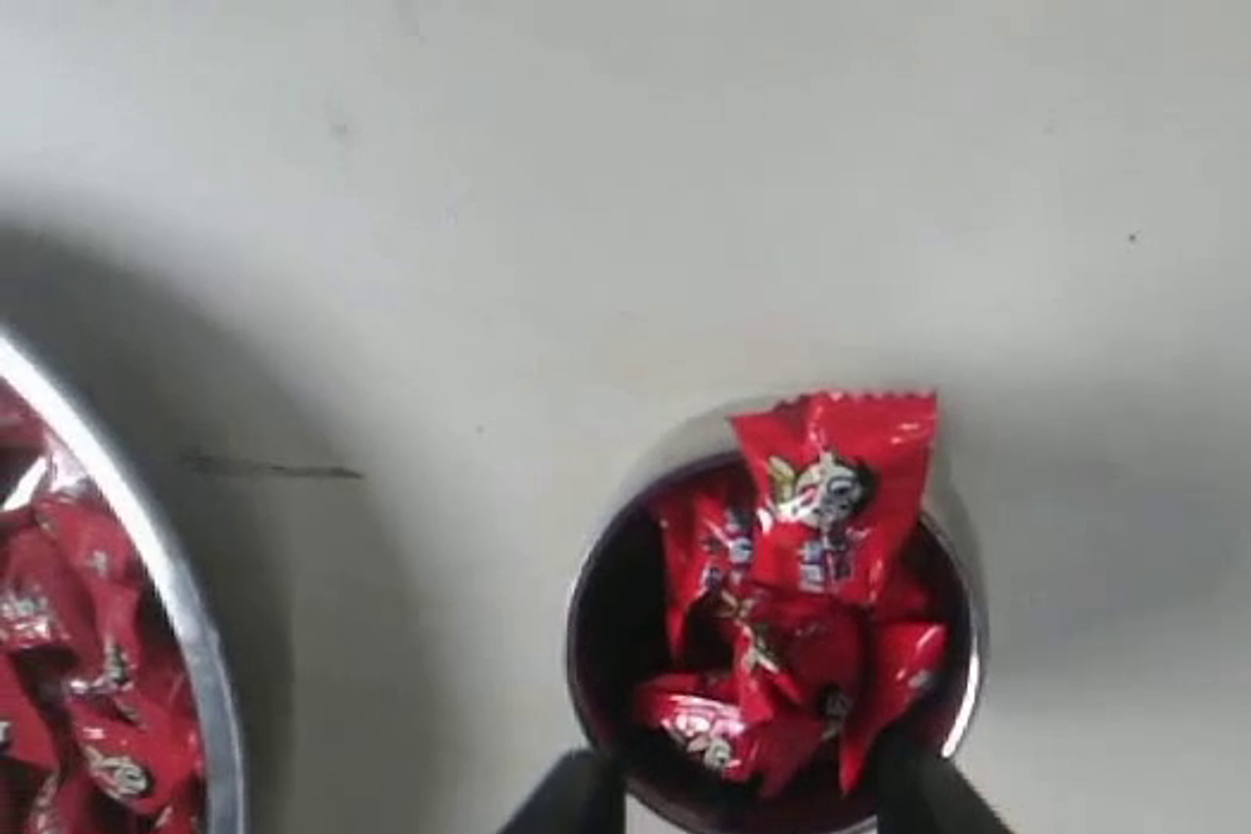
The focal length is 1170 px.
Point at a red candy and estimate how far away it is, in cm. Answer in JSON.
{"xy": [839, 463], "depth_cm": 16.5}
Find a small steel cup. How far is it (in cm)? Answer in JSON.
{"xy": [615, 635], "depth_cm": 19.4}
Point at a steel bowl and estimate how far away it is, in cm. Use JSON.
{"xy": [60, 408], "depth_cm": 22.9}
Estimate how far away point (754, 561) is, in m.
0.18
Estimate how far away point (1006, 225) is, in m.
0.24
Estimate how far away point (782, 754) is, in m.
0.18
